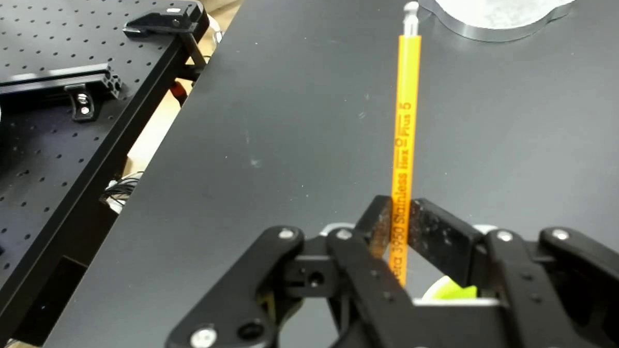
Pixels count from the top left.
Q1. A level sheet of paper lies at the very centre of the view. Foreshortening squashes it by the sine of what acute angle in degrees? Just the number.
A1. 57

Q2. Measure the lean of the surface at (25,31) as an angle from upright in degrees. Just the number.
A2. 89

